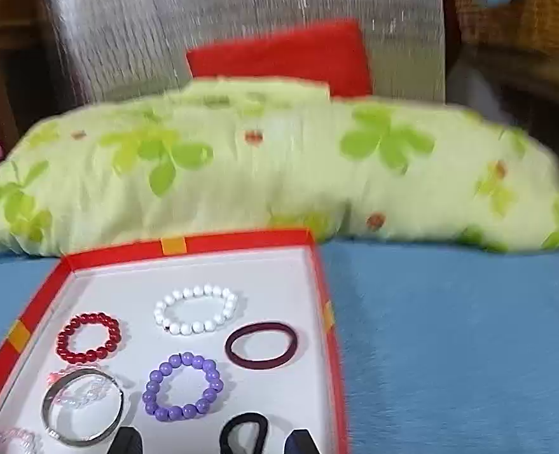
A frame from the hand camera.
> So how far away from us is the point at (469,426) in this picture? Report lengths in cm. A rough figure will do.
21 cm
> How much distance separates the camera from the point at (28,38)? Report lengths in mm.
841 mm
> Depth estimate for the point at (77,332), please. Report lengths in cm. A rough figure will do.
30 cm
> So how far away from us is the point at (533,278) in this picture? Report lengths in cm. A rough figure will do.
36 cm
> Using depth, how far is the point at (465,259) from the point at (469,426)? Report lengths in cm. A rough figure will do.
21 cm
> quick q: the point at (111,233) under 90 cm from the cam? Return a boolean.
true
